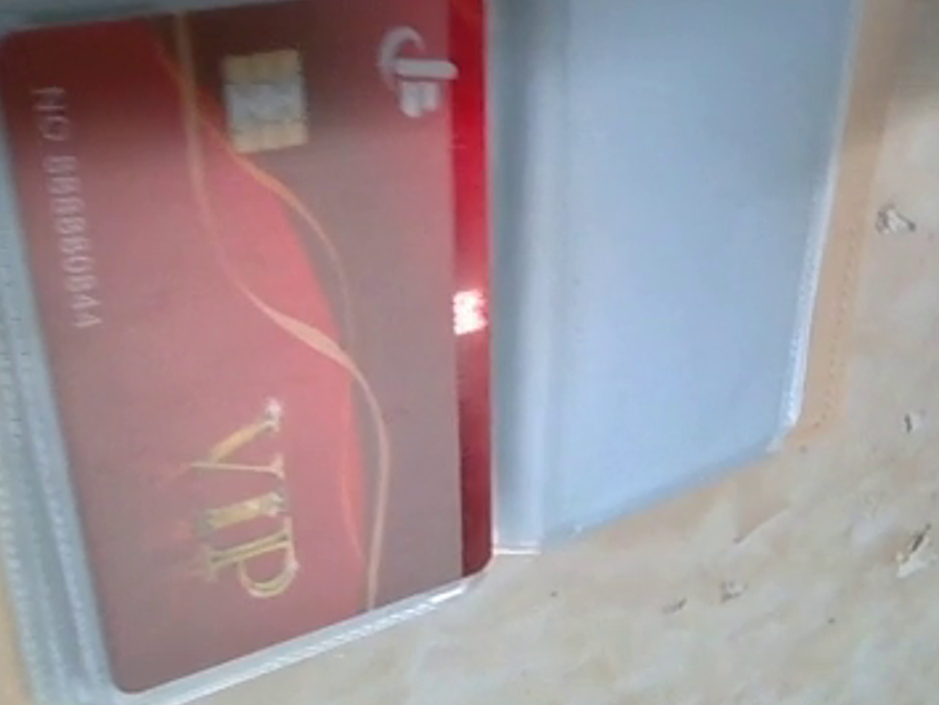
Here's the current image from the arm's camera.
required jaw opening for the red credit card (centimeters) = 5.6
